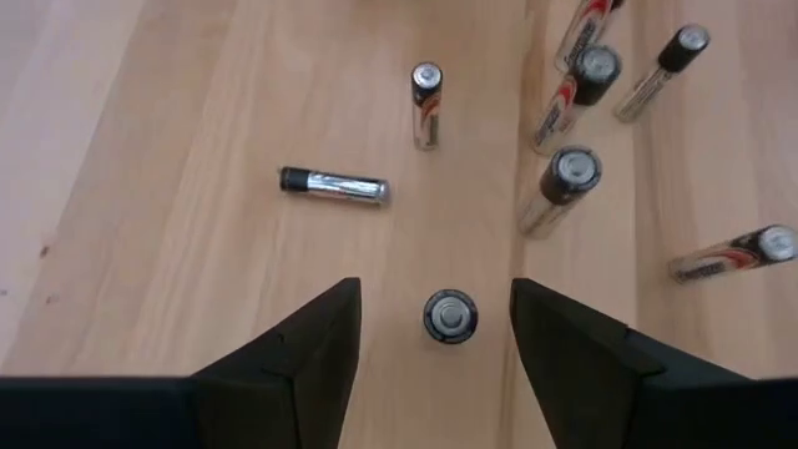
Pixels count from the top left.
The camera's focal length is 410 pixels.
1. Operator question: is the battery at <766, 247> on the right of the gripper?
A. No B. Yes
B
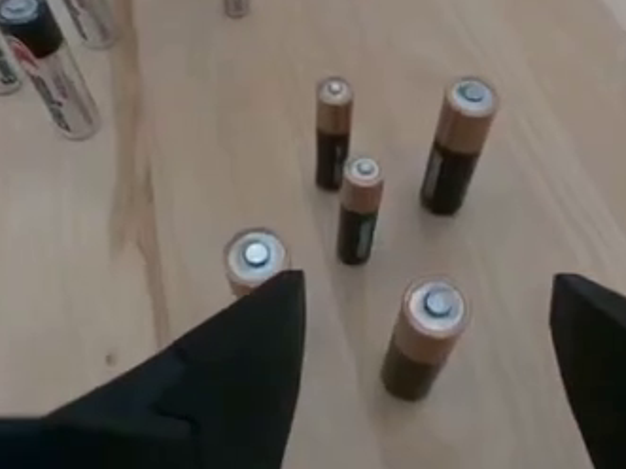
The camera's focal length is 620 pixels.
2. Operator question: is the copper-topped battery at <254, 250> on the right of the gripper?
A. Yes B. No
B
